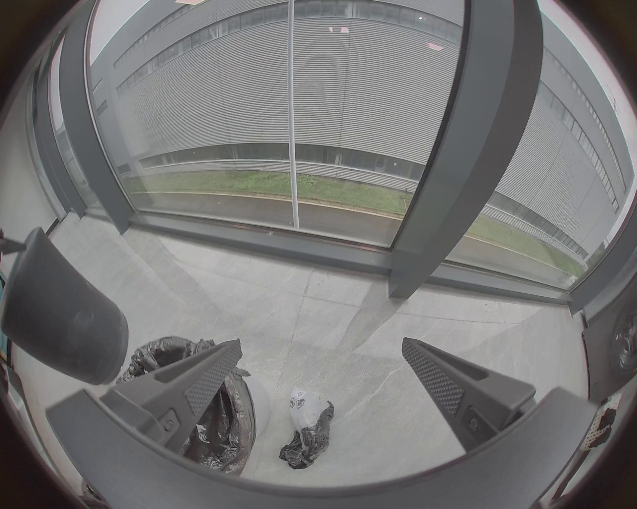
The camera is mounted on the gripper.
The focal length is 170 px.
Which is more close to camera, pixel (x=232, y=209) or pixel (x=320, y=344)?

Pixel (x=320, y=344).

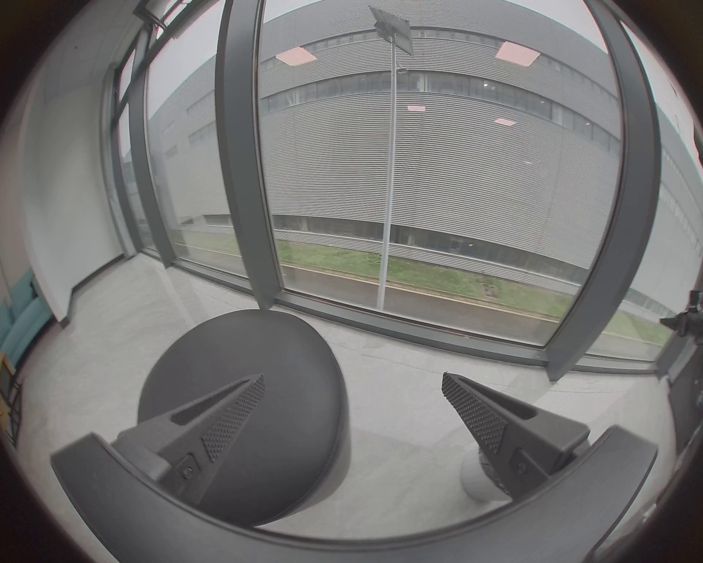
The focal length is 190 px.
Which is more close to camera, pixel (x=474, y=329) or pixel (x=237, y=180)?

Pixel (x=237, y=180).

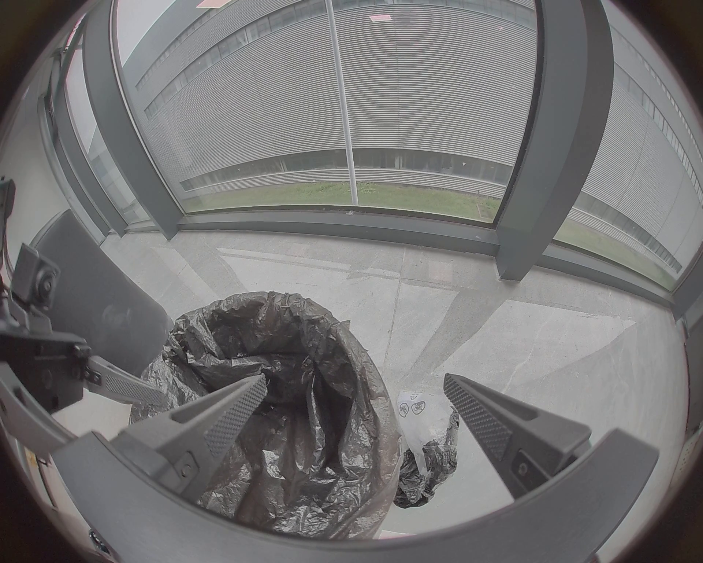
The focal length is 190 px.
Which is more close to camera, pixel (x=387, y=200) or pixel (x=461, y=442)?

Pixel (x=461, y=442).

